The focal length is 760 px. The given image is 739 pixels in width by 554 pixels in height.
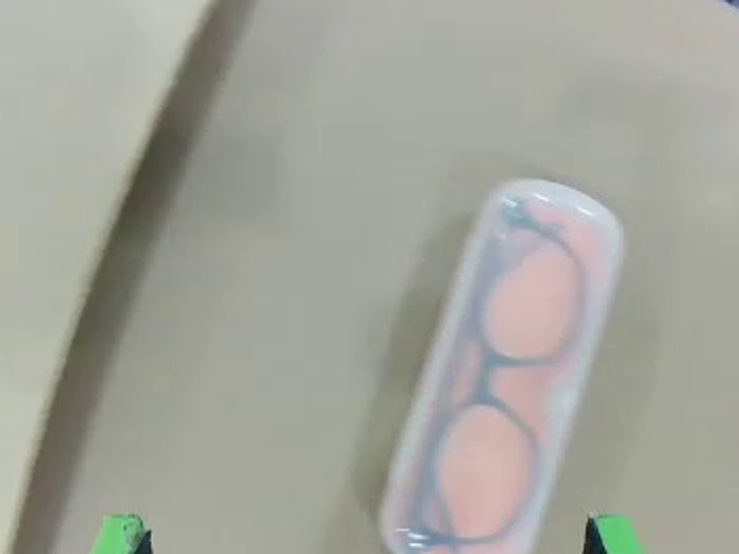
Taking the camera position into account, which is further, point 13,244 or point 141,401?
point 141,401

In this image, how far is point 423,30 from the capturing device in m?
0.33

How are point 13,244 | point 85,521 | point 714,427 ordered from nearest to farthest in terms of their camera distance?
point 13,244 → point 85,521 → point 714,427

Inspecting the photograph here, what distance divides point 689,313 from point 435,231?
12.1 cm

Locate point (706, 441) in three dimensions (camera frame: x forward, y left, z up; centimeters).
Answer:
(31.3, -15.2, -7.3)

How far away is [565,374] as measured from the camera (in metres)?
0.30

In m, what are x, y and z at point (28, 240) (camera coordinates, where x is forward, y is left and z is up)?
(0.254, 0.122, 0.015)

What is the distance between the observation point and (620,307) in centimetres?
32.0

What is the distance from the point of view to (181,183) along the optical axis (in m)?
0.31

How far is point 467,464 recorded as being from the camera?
0.30m

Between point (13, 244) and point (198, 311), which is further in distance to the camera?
point (198, 311)

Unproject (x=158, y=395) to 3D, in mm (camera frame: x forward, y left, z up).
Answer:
(298, 86, -47)

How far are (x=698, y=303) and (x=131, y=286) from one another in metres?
0.25

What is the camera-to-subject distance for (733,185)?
332mm

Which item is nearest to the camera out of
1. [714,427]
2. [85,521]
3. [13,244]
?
[13,244]

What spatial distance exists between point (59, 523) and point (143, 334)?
0.09m

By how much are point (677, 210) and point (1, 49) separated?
29.0cm

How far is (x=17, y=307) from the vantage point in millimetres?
252

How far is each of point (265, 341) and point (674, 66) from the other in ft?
0.76

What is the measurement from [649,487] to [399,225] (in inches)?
6.24

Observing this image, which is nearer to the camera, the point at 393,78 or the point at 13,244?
the point at 13,244

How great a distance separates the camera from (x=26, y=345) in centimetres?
25.5

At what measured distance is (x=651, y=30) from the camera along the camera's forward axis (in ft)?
1.11
